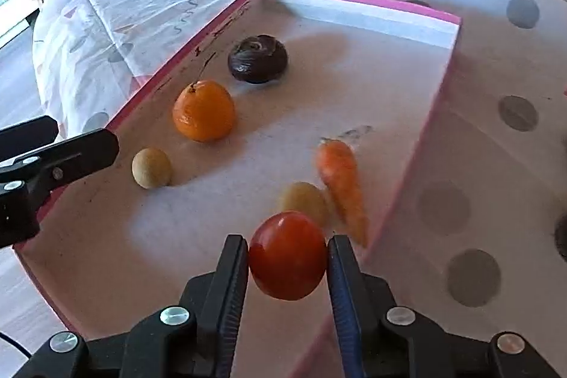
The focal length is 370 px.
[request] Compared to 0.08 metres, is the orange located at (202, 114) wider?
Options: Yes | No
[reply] No
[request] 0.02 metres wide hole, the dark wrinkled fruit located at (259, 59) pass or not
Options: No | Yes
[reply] No
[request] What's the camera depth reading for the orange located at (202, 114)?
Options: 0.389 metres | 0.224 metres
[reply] 0.224 metres
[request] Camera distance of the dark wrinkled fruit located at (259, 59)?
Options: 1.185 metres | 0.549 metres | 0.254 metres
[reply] 0.254 metres
